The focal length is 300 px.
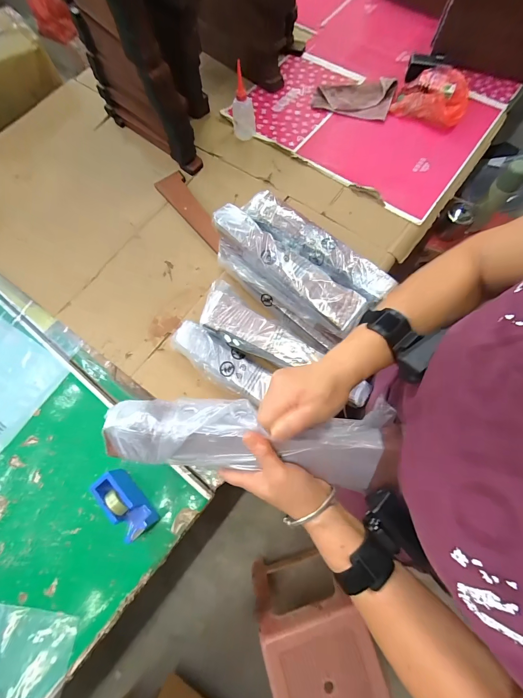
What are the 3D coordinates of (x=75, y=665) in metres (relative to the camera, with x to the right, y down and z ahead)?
(-0.335, 0.570, 0.540)

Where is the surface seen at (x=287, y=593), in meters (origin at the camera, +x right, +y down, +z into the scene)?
(0.099, 0.936, 1.147)

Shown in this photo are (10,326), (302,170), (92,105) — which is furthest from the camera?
(92,105)

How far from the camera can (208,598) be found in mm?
1101

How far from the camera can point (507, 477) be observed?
0.636 ft

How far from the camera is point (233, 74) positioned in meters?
0.950

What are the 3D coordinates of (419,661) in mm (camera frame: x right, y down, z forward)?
(135, 266, 256)

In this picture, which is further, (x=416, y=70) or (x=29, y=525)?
(x=416, y=70)

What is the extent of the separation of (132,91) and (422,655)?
3.671ft

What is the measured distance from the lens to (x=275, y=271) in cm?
60.1

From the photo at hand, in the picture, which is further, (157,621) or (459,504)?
(157,621)

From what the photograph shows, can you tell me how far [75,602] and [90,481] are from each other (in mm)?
211

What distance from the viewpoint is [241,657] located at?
1.028 metres

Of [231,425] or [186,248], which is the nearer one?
[231,425]

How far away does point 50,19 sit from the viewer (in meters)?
1.538

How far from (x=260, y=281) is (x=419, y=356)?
0.398 metres

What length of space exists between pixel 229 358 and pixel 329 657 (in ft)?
2.457

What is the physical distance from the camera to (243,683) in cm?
99.4

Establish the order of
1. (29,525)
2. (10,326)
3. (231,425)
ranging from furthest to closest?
(10,326)
(29,525)
(231,425)

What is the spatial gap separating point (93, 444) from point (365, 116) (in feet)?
3.834

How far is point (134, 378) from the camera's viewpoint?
68.2 centimetres

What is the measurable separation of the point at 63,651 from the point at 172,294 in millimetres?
734

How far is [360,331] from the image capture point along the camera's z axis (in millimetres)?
355
